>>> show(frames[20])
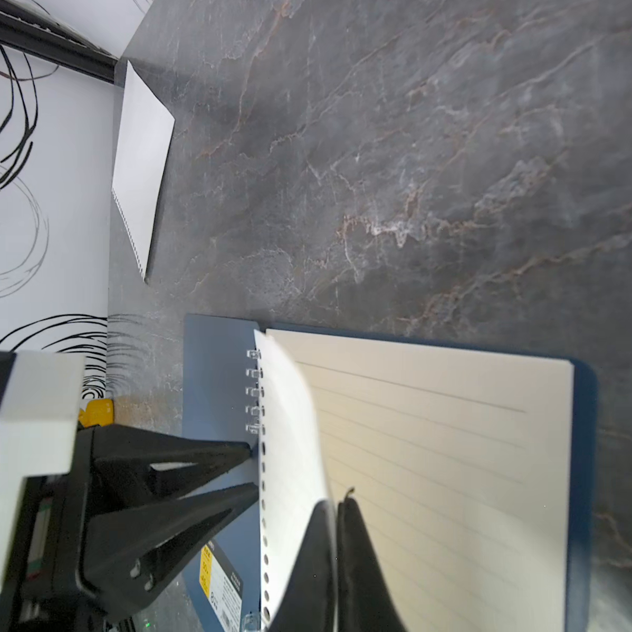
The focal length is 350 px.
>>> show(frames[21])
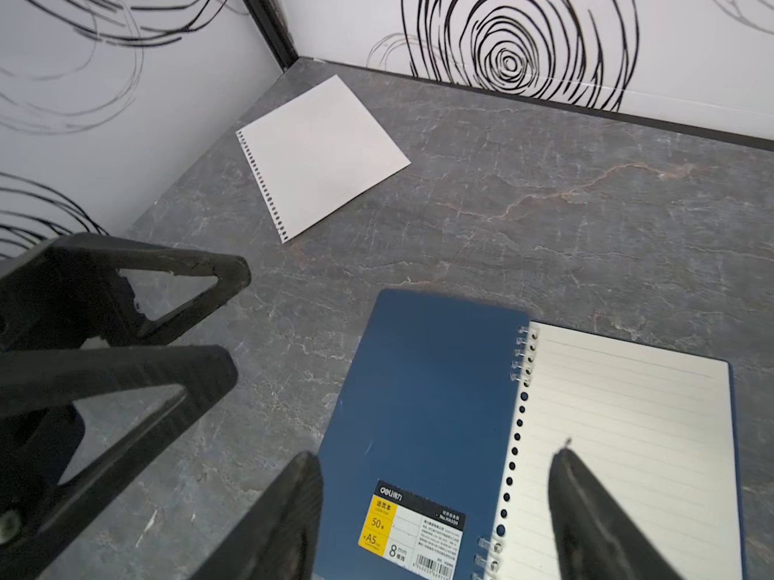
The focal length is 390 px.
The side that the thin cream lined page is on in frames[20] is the right.
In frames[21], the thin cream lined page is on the right.
